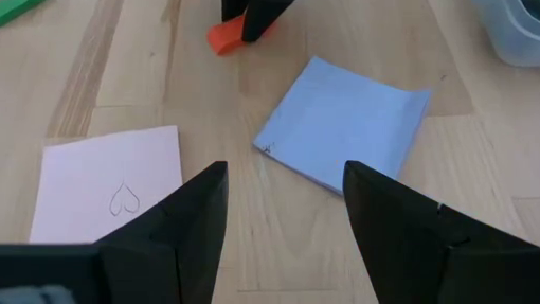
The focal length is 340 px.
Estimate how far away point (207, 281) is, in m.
0.079
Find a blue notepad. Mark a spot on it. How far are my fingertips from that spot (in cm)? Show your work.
Where the fingertips would meet: at (285, 174), depth ≈ 10.9 cm
Blue notepad: at (341, 135), depth ≈ 19.3 cm
Ahead = object depth - fingertip depth = 19.3 - 10.9 = 8.4 cm
Right of the fingertips ≈ 4.0 cm
Down from the fingertips ≈ -0.8 cm
Straight-line distance = √(ahead² + right² + down²) = √(8.4² + 4.0² + (-0.8)²) = 9.3 cm
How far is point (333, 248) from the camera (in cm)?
16.5
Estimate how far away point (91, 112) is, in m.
0.217
